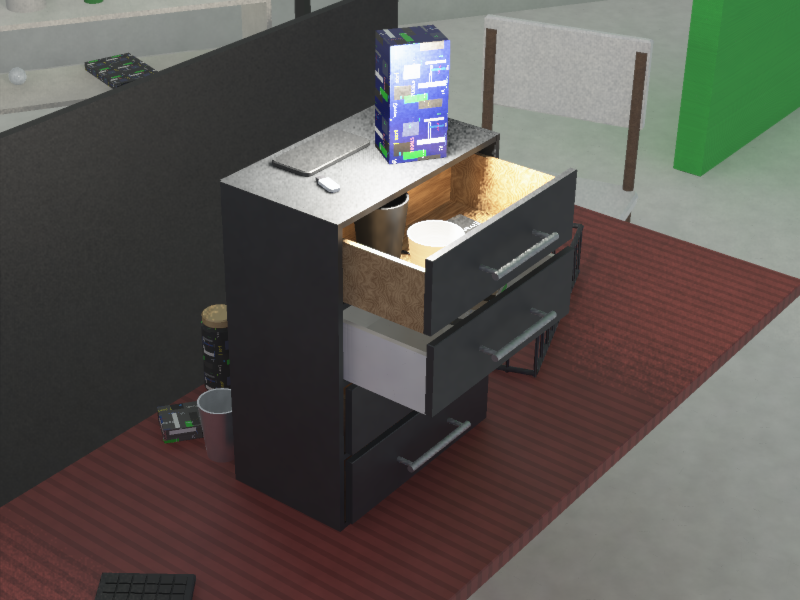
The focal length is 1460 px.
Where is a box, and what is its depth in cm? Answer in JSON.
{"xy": [180, 422], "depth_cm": 231.9}
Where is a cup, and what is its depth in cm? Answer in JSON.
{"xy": [217, 424], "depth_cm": 222.7}
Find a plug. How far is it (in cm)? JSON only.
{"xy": [328, 184], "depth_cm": 196.5}
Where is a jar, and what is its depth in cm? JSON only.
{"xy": [215, 347], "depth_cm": 238.2}
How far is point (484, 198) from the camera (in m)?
2.176
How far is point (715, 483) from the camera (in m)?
3.364
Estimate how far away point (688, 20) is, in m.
6.139
